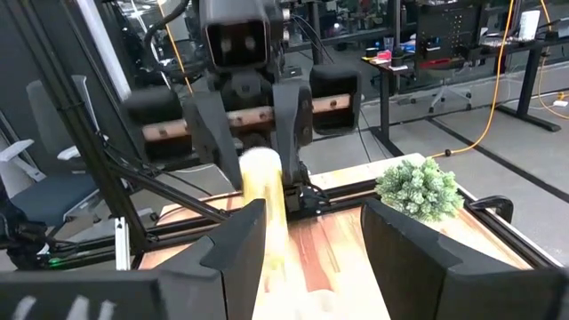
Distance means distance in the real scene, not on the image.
How distant is the spot at pixel (412, 208) from the spot at pixel (32, 187)? Answer in a sentence. -> Between the spot at pixel (32, 187) and the spot at pixel (412, 208), the distance is 2.26 m.
What depth does the camera see the spot at pixel (412, 208) at? Answer in a sentence. -> The spot at pixel (412, 208) has a depth from the camera of 0.51 m.
Give the depth of the spot at pixel (541, 236) relative to the camera. Answer in a sentence. -> In this image, the depth of the spot at pixel (541, 236) is roughly 1.51 m.
